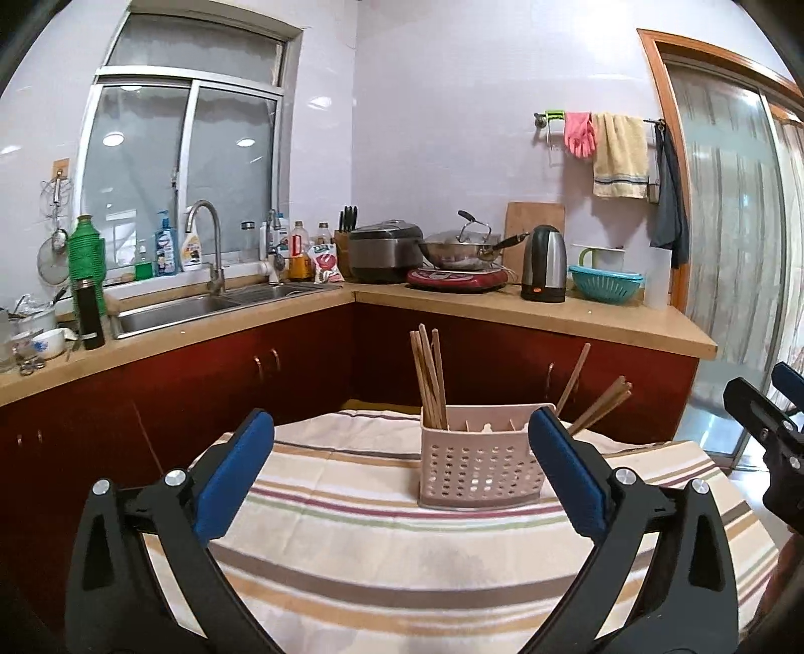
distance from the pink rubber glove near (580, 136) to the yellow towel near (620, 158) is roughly 180 millimeters
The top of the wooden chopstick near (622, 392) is 218 millimeters above the table.
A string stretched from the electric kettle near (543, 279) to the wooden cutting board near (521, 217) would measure 488 millimeters.
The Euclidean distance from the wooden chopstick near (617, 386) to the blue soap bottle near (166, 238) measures 1423 millimeters.
